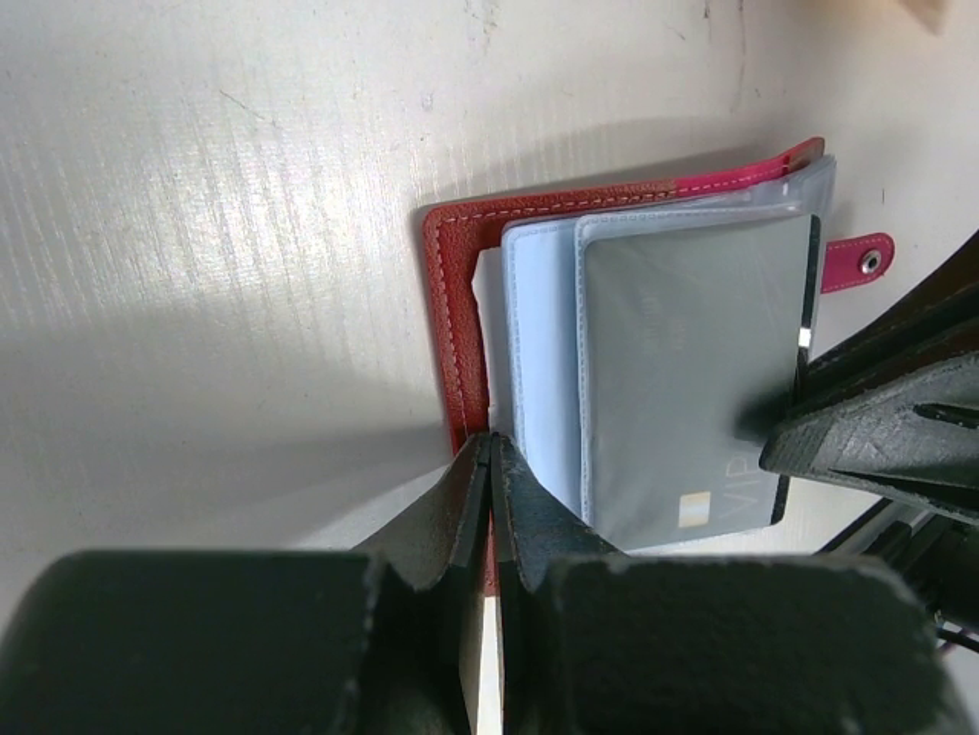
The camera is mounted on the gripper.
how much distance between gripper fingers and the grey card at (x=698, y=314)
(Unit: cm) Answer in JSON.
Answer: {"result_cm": 5.9}
